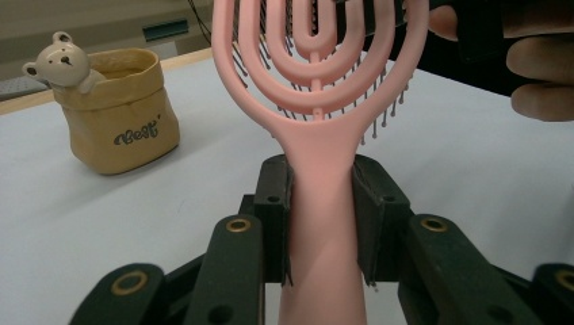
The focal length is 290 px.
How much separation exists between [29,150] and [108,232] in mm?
147

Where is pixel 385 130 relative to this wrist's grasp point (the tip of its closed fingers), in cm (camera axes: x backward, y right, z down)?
(-17.7, 8.7, -3.9)

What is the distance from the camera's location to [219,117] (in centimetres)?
31.1

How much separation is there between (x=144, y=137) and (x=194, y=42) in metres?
1.449

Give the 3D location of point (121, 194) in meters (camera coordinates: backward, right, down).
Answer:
(-0.224, -0.128, 0.024)

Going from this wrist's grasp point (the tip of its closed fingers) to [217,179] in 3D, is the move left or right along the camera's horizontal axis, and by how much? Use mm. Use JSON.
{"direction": "left", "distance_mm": 66}

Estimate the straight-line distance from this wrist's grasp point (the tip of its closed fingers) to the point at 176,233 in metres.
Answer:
0.124

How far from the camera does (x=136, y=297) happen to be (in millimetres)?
54

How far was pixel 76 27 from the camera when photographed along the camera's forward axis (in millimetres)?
1155

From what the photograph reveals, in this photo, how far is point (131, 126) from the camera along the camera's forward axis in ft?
0.726

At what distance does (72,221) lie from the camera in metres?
0.204

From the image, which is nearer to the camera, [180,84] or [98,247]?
[98,247]

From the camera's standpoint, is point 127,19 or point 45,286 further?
point 127,19

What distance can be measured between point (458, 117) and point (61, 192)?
1.217 feet

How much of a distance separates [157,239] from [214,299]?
0.163 m

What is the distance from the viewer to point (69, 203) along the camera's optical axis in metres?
0.216

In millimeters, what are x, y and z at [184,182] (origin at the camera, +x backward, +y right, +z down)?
(-235, -82, 16)

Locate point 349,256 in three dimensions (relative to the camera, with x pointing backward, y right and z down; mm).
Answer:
(-86, 18, 28)

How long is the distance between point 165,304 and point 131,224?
0.163 meters

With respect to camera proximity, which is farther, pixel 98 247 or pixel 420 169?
pixel 420 169

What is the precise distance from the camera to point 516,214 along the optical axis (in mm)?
206

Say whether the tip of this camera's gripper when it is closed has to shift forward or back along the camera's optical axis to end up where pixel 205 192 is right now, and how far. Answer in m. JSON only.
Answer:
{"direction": "forward", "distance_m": 0.112}

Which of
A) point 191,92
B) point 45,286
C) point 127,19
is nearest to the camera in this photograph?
point 45,286

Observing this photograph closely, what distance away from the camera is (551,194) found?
220 millimetres

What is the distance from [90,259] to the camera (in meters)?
0.181

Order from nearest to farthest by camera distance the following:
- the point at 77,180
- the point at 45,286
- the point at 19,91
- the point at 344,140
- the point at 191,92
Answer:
1. the point at 344,140
2. the point at 45,286
3. the point at 77,180
4. the point at 191,92
5. the point at 19,91

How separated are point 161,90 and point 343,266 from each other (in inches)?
8.24
